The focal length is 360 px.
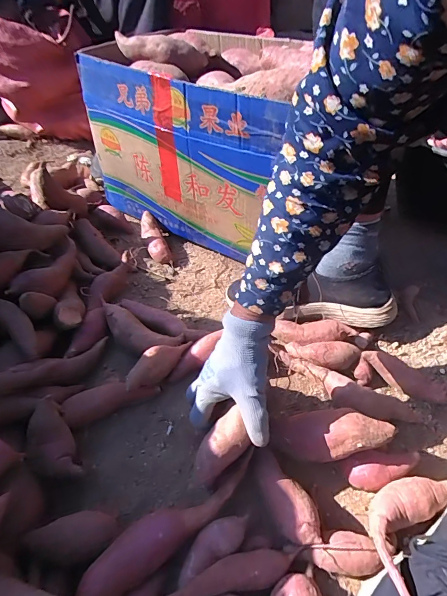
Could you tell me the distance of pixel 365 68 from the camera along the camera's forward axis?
21.9cm

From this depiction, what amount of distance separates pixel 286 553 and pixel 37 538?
0.233 metres

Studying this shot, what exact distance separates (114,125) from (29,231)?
0.799ft

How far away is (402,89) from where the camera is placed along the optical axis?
21.5 centimetres

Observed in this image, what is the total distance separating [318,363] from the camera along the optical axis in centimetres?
47.5

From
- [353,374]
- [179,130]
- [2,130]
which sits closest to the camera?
[353,374]

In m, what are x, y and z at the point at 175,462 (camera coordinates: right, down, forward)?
(-0.055, 0.188, 0.414)

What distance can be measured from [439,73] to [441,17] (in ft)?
0.123

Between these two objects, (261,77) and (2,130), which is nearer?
(261,77)

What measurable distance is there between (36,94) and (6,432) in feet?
3.138

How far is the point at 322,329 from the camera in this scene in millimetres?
507

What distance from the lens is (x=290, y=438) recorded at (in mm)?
399

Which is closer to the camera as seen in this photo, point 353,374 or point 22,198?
point 353,374

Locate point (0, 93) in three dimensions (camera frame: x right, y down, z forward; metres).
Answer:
(-0.607, -0.555, 0.987)

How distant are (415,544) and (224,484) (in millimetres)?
183

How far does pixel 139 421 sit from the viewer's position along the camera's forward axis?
44.8 cm

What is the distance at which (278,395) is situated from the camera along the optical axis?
471 mm

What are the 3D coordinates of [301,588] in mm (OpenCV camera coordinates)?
(68, 250, 313)

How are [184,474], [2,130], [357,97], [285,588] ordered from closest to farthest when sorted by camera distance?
1. [357,97]
2. [285,588]
3. [184,474]
4. [2,130]

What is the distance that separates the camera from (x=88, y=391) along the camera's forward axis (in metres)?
0.441

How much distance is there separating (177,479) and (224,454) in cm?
9.3

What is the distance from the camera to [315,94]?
250 mm

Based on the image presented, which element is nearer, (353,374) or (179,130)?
(353,374)
